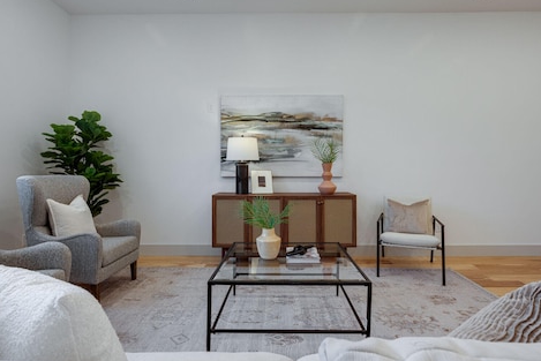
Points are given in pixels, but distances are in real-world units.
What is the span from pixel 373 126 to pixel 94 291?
11.0ft

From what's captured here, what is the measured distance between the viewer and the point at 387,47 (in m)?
4.13

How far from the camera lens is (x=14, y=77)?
132 inches

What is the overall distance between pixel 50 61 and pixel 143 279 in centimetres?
267

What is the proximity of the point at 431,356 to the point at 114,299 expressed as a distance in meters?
2.95

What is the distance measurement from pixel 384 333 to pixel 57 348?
2.17m

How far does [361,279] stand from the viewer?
2.00 meters

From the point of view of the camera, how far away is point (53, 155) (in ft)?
11.4

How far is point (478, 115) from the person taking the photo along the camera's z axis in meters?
4.12

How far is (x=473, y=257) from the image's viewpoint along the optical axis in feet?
13.5

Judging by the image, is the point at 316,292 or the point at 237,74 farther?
the point at 237,74

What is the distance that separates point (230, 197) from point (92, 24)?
2.73 metres

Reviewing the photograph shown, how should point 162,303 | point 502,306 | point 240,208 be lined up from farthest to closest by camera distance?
point 240,208 → point 162,303 → point 502,306

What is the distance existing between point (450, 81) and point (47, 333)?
15.1ft

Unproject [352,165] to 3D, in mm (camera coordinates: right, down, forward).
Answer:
(1001, -186, 4177)

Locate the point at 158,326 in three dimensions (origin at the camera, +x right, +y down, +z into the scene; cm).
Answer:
(-77, 100, 238)

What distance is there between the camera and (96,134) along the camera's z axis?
12.0 ft

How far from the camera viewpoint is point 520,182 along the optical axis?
4132 millimetres

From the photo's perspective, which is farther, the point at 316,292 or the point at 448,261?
the point at 448,261

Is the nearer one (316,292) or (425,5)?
(316,292)

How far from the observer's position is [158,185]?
4.24 meters

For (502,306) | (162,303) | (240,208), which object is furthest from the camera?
(240,208)

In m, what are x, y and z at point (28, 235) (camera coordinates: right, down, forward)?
(-1.91, 0.43, 2.74)
